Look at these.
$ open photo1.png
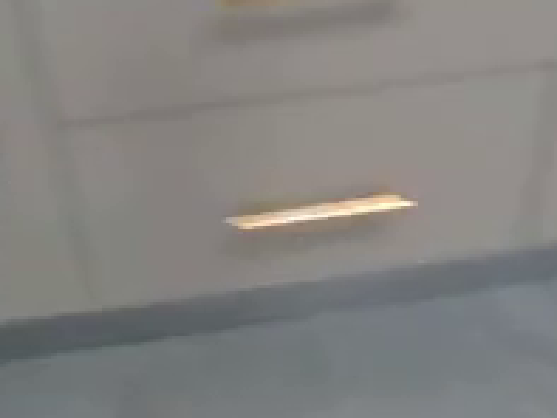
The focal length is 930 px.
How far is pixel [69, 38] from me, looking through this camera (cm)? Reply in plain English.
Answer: Relative to the camera, pixel [69, 38] sits at a depth of 63.1 centimeters.
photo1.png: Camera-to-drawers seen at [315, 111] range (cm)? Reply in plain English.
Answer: The drawers seen at [315, 111] appear at a camera distance of 70.7 centimeters.
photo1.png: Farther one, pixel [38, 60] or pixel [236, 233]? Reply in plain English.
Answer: Looking at pixel [38, 60] and pixel [236, 233], the one further back is pixel [236, 233].
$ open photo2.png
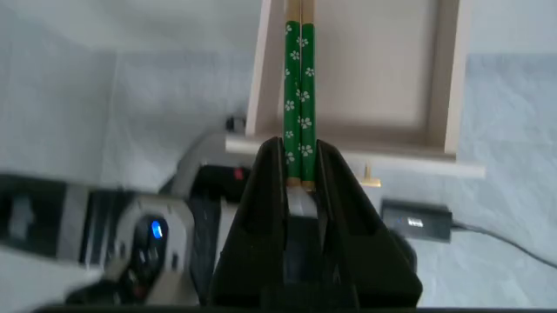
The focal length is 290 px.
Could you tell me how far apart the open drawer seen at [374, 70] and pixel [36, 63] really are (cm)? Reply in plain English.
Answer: distance from the open drawer seen at [374, 70] to pixel [36, 63] is roughly 107.2 centimeters
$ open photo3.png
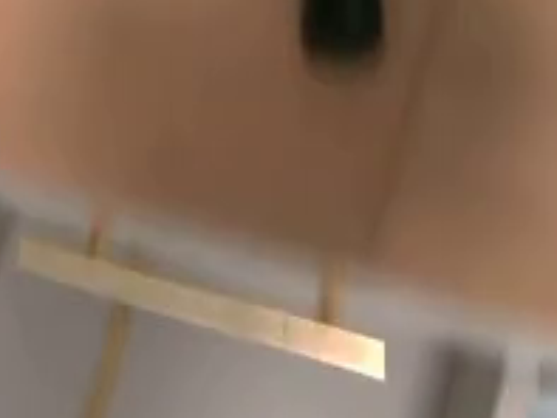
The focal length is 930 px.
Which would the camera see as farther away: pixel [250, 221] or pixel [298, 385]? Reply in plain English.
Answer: Of the two, pixel [250, 221] and pixel [298, 385], the farther is pixel [298, 385].
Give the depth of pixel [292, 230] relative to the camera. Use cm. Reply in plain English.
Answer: The camera is separated from pixel [292, 230] by 23.5 centimeters.
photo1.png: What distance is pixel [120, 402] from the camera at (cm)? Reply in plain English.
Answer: Seen from the camera, pixel [120, 402] lies at a depth of 85.5 centimeters.
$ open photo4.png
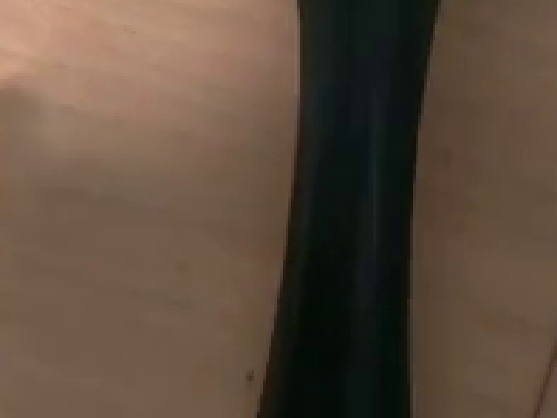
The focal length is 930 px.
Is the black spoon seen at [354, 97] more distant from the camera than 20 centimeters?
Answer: Nope
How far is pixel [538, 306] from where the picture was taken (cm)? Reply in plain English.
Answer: Pixel [538, 306] appears at a camera distance of 13.6 centimeters.
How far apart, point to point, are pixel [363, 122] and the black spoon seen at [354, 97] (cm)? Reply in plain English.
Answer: From pixel [363, 122] to the black spoon seen at [354, 97] it is 0.4 centimeters.
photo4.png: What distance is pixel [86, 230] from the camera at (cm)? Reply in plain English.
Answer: Pixel [86, 230] lies at roughly 13.5 centimeters from the camera.
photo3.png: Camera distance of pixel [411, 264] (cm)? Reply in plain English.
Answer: The distance between the camera and pixel [411, 264] comes out to 23.5 centimeters.
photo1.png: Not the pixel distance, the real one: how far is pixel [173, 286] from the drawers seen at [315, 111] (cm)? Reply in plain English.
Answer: Pixel [173, 286] and the drawers seen at [315, 111] sit about 21.3 centimeters from each other.
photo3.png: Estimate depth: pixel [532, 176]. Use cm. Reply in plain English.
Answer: Pixel [532, 176] is at a depth of 24.1 centimeters.
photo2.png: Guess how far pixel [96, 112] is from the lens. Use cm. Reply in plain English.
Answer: Pixel [96, 112] appears at a camera distance of 117.1 centimeters.
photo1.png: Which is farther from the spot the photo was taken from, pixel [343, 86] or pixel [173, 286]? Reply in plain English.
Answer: Between pixel [343, 86] and pixel [173, 286], the greater distance from the camera belongs to pixel [173, 286].
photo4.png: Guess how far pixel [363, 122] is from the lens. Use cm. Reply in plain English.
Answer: Judging by eye, pixel [363, 122] is 12.8 centimeters from the camera.
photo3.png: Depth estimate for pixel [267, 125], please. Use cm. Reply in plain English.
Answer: Seen from the camera, pixel [267, 125] lies at a depth of 24.1 centimeters.
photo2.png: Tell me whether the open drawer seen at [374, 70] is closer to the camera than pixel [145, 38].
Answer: Yep
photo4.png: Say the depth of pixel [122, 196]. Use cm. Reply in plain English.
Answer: The estimated depth of pixel [122, 196] from the camera is 13.7 centimeters.
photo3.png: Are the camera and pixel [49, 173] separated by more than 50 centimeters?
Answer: Nope
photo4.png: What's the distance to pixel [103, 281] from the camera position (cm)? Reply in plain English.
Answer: Pixel [103, 281] appears at a camera distance of 13.3 centimeters.
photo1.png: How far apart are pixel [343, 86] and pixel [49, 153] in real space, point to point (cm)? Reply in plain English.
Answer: Straight-line distance, pixel [343, 86] to pixel [49, 153]: 22.6 centimeters.
